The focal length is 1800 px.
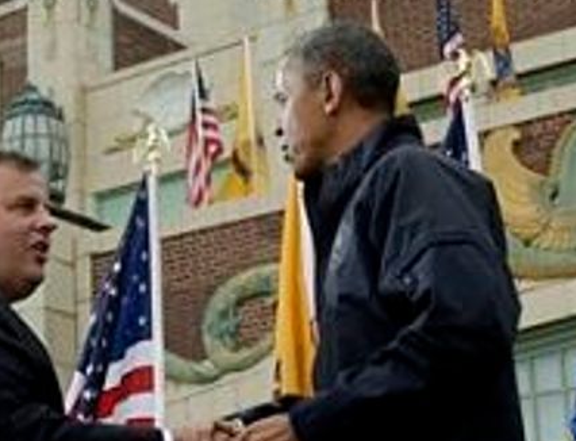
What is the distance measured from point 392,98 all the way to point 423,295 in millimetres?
683

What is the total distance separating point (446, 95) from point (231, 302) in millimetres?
2575

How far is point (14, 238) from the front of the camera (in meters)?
4.27

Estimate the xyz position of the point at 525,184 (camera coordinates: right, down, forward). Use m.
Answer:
(1.91, -0.29, 14.58)

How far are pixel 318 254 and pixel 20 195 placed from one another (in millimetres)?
908

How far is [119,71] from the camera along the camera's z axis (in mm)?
19946

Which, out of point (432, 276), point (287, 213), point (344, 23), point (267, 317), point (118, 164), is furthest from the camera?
point (118, 164)

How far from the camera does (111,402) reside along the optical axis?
11.4m

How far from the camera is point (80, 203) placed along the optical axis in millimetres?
18751

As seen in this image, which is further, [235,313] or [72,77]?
[72,77]

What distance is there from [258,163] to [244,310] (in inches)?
92.1

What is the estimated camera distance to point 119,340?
1160cm

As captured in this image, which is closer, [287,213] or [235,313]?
[287,213]

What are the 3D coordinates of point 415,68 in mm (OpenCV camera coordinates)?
(1321, -1574, 18759)

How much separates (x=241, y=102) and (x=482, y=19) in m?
2.65

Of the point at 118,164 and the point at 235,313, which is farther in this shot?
the point at 118,164

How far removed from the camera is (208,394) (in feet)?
51.0

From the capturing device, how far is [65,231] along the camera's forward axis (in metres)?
17.0

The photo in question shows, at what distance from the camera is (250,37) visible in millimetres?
18582

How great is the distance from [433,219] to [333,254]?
0.33 m

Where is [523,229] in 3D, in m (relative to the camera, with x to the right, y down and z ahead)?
(1.88, 0.07, 14.44)

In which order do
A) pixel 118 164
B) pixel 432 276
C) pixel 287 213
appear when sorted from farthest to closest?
pixel 118 164 → pixel 287 213 → pixel 432 276

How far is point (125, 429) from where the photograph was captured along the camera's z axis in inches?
153
